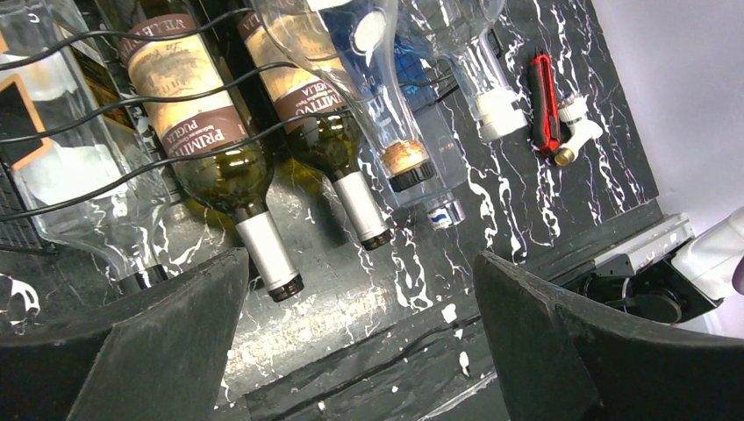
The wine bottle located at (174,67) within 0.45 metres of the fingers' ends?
yep

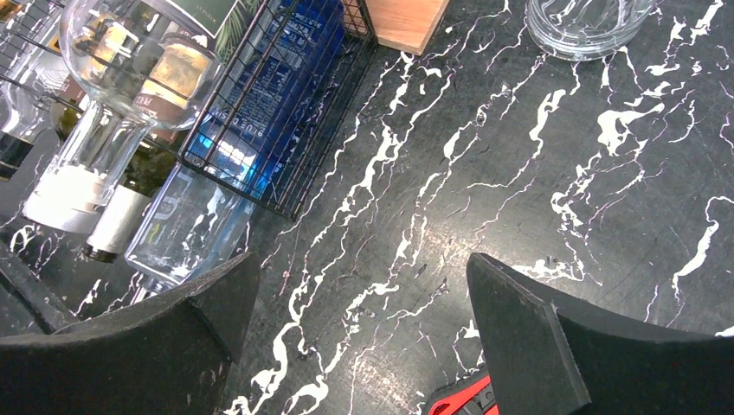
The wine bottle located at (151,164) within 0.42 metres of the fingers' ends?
yep

